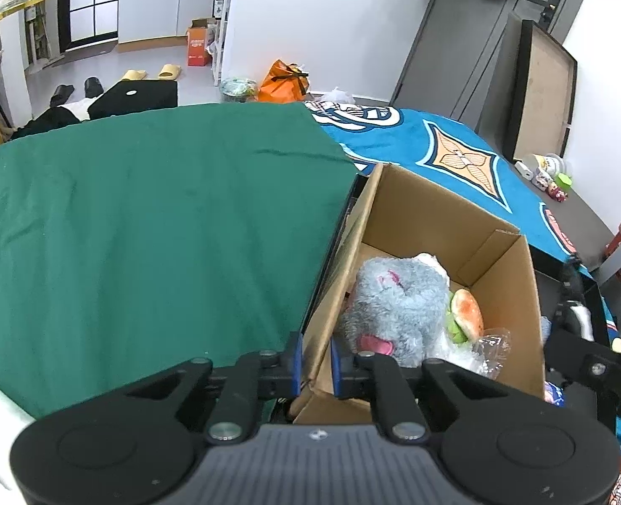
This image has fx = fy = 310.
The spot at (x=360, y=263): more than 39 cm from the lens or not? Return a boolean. false
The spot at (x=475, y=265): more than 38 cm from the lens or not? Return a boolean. false
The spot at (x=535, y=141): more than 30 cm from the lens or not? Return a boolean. true
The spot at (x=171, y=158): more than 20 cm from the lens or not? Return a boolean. true
